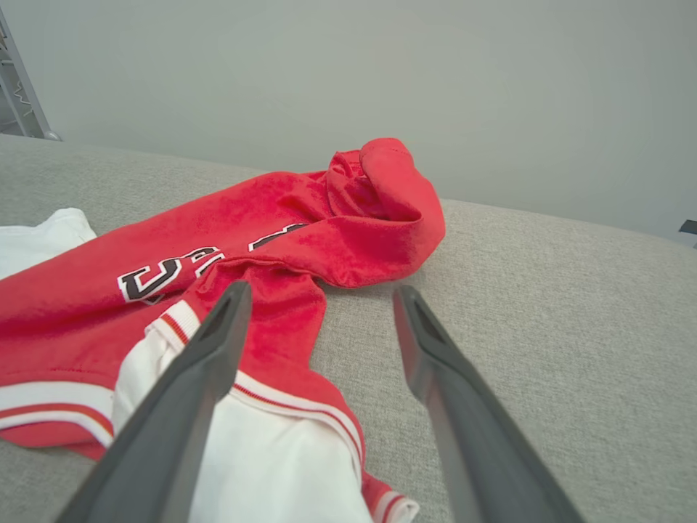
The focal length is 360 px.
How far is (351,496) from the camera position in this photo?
0.116 metres

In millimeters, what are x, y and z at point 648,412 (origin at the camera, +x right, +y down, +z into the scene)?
(163, 83, 206)

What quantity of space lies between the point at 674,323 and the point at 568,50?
1.112 feet

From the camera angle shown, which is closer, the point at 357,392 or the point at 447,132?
the point at 357,392

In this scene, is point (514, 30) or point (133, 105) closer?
point (514, 30)

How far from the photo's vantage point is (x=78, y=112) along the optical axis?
0.634 metres

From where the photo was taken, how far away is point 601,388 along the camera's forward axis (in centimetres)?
21.3

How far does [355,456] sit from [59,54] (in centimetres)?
80.5

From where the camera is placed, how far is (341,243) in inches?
9.31

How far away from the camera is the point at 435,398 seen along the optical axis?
3.13 inches

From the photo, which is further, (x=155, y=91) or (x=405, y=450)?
(x=155, y=91)

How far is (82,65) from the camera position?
0.570m

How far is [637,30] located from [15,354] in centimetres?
62.9

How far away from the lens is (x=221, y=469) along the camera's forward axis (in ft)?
0.383

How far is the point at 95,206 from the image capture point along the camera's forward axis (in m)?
0.283

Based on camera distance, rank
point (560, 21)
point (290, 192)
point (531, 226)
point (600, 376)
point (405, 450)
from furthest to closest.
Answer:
point (560, 21) → point (531, 226) → point (290, 192) → point (600, 376) → point (405, 450)

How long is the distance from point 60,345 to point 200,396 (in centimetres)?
15.8

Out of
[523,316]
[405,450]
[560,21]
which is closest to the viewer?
[405,450]

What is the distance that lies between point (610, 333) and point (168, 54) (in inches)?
25.81

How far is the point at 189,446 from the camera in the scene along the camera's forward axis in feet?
0.203

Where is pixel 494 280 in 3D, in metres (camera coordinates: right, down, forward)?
(0.106, 0.014, 0.274)

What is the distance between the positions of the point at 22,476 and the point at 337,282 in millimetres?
182

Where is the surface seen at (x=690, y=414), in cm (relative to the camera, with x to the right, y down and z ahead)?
(19.0, 8.5, 21.0)
